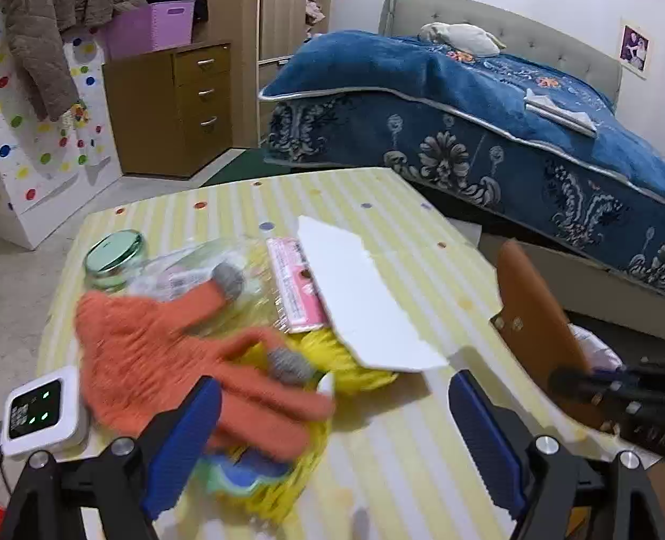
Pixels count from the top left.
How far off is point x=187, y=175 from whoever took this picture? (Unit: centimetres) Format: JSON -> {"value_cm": 131.2}
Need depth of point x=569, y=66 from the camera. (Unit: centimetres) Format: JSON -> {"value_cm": 156.4}
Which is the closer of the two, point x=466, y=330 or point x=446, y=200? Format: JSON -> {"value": "point x=466, y=330"}
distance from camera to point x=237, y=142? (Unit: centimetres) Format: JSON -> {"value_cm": 155.7}
